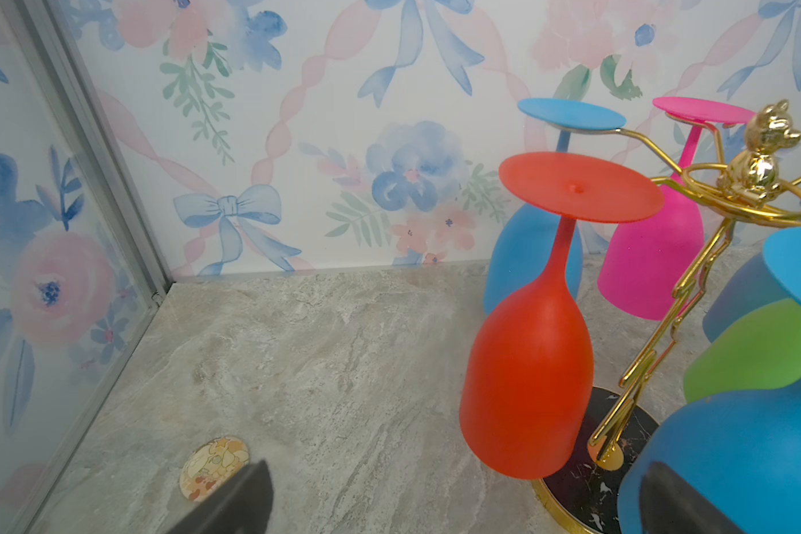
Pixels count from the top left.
(1) Before grasping the round coaster at (220, 458), should you move the gripper right?
Solution: no
(2) Along the line the hand is pointing, how far ahead of the fingertips does the round coaster at (220, 458) lie?
Solution: 19.7 centimetres
